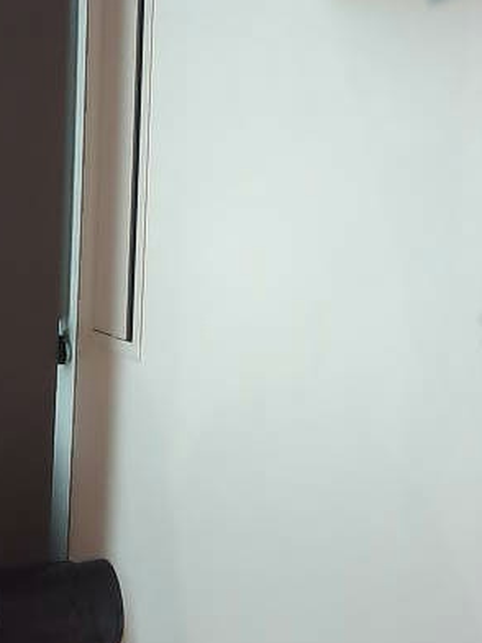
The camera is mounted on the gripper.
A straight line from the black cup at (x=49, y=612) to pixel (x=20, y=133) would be 38.9 centimetres long.
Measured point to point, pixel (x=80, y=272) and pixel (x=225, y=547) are 31.1 centimetres apart.
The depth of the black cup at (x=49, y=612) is 57.5 centimetres.
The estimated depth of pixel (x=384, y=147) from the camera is 33.3 centimetres.
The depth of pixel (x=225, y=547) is 46.4 centimetres.
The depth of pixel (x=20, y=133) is 63.5 centimetres.
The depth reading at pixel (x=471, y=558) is 30.0 centimetres.
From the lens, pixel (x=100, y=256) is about 63.2 centimetres away.
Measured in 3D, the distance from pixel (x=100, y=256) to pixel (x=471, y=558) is 41.9 centimetres.
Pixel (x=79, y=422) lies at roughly 68.1 centimetres from the camera.
